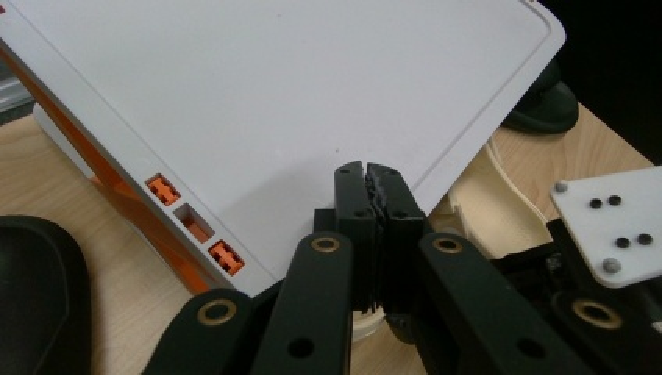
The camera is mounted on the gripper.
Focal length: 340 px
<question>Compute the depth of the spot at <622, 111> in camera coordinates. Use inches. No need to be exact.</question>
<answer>The spot at <622, 111> has a depth from the camera of 22 inches.</answer>
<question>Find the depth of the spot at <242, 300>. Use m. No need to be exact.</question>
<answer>Seen from the camera, the spot at <242, 300> lies at a depth of 0.06 meters.</answer>
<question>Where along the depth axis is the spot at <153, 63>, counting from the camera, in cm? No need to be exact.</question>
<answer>Looking through the camera, the spot at <153, 63> is about 12 centimeters away.</answer>
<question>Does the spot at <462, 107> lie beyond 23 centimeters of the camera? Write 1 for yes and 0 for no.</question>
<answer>0</answer>
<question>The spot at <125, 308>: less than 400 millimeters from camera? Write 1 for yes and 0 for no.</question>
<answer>1</answer>
